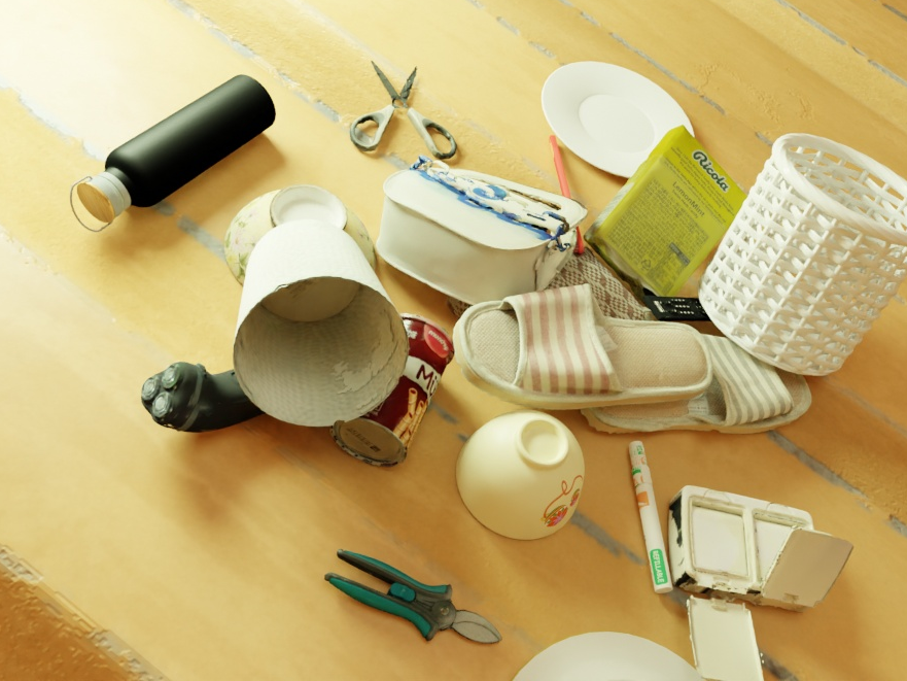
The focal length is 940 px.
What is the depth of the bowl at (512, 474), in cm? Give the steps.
Opposite edges: (520, 411), (520, 540)
Real size ≈ 11.4 cm
Apparent size = 540 - 411 = 129 px
Distance = focal length · real size / apparent size = 940 · 11.4 / 129 = 83.1 cm
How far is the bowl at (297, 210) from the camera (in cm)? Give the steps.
Opposite edges: (224, 250), (368, 233)
Real size ≈ 14.0 cm
Apparent size = √((368 - 224)² + (250 - 233)²) = 145 px
Distance = focal length · real size / apparent size = 940 · 14.0 / 145 = 90.8 cm
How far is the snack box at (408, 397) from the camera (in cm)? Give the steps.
Opposite edges: (441, 328), (358, 459)
Real size ≈ 13.7 cm
Apparent size = √((441 - 358)² + (459 - 328)²) = 155 px
Distance = focal length · real size / apparent size = 940 · 13.7 / 155 = 83.1 cm
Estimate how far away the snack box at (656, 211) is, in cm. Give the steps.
Opposite edges: (713, 160), (621, 273)
Real size ≈ 16.2 cm
Apparent size = √((713 - 621)² + (273 - 160)²) = 146 px
Distance = focal length · real size / apparent size = 940 · 16.2 / 146 = 104.3 cm
